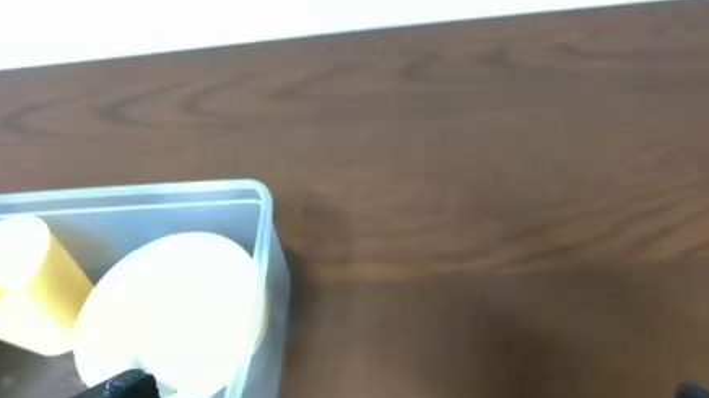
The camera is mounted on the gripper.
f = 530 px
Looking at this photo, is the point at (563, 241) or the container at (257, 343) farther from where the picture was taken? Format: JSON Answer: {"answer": "point at (563, 241)"}
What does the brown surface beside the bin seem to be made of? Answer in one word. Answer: Wood
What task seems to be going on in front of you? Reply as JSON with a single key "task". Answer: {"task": "picking items from or placing items into a bin"}
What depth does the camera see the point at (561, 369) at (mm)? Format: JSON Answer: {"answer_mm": 336}
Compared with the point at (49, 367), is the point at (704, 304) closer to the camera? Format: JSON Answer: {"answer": true}
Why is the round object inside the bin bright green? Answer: It isn't green; the round object in the bin is white.
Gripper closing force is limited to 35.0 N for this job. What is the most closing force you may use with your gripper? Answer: You may use at most 35.0 N of closing force.
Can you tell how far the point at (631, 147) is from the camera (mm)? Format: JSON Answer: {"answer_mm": 449}
